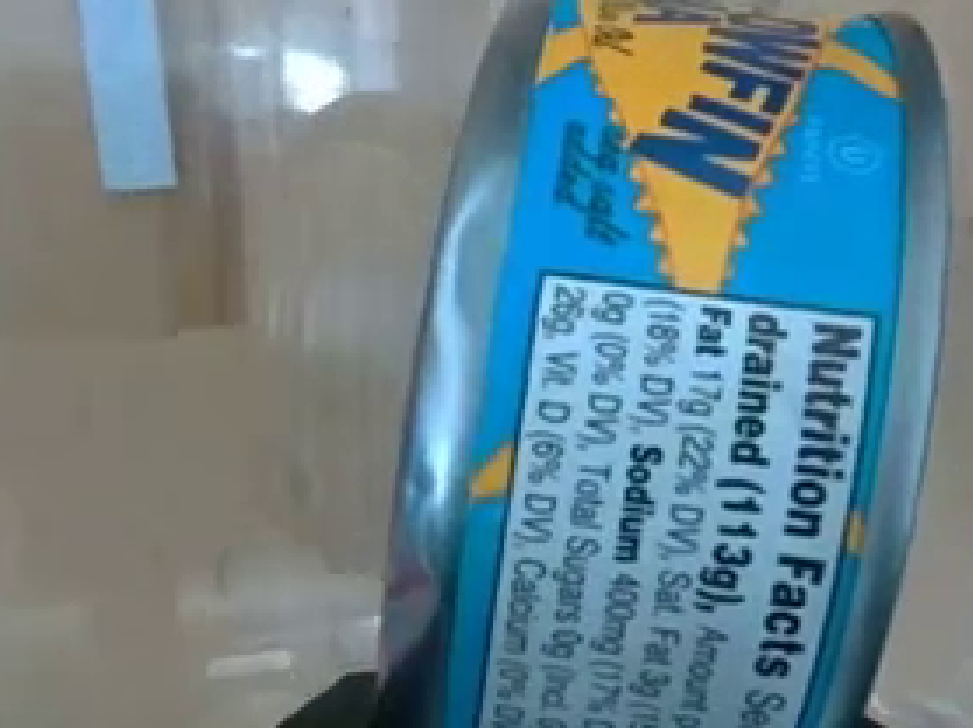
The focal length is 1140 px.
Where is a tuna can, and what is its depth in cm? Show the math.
Location: (680, 327)
Opposite edges: (414, 402), (923, 474)
Size in pixels = sqrt((923 - 414)**2 + (474 - 402)**2) = 514 px
Physical size ~ 3.5 cm
Depth = focal length * physical size / size in pixels = 1140 * 3.5 / 514 = 7.8 cm
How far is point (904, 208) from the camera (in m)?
0.077
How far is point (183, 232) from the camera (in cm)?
15.0
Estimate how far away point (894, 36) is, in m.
0.086
